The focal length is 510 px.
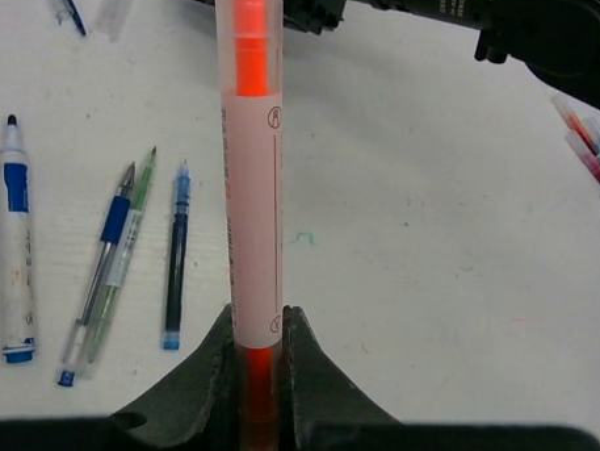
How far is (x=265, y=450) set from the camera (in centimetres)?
10.3

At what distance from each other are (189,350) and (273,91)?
27.0 centimetres

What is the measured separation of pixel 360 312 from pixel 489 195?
0.616ft

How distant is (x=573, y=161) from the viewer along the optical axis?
0.558 metres

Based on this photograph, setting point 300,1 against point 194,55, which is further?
point 194,55

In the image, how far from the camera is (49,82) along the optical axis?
314 mm

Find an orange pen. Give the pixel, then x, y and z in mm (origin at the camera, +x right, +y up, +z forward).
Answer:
(250, 182), at (-8, 7, 83)

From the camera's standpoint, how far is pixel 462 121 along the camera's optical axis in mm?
484

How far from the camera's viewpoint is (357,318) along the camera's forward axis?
38.4cm

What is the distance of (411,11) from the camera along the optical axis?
289 millimetres

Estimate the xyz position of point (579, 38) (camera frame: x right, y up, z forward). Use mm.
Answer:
(122, 81, 222)

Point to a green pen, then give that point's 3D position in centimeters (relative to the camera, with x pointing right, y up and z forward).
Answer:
[139,200], at (-9.9, 1.5, 31.8)

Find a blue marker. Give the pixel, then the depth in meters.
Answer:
(17, 246), 0.276 meters

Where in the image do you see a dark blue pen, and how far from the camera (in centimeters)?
(177, 253), 32.3 centimeters

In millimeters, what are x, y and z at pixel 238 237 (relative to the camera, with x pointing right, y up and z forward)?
(-11, -2, 88)

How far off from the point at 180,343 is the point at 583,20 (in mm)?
273

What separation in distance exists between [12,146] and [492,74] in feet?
1.449

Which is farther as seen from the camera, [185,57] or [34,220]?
[185,57]

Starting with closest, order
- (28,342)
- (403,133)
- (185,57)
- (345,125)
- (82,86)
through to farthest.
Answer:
(28,342) → (82,86) → (185,57) → (345,125) → (403,133)

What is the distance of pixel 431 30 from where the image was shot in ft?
1.608

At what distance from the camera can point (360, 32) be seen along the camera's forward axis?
44.6 centimetres
